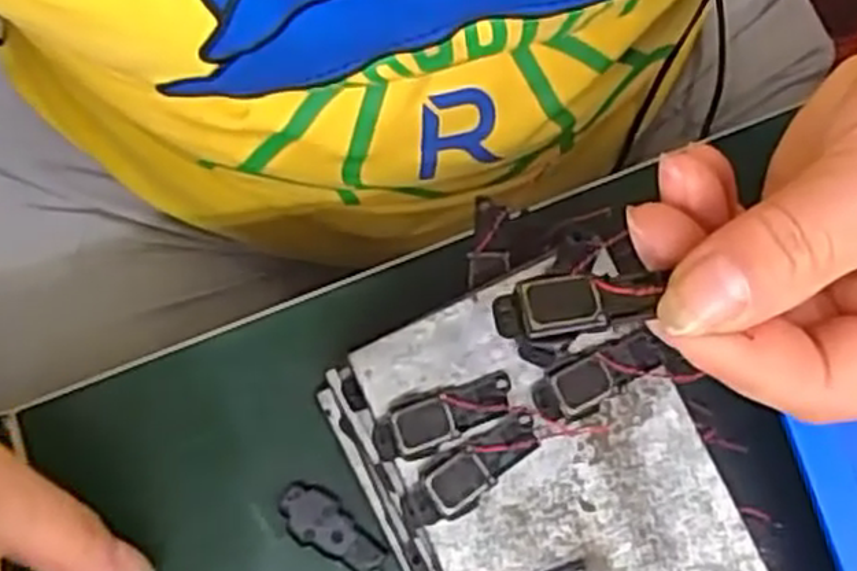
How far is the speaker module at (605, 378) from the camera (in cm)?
27.0
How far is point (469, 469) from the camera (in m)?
0.261
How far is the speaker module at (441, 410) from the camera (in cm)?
26.6
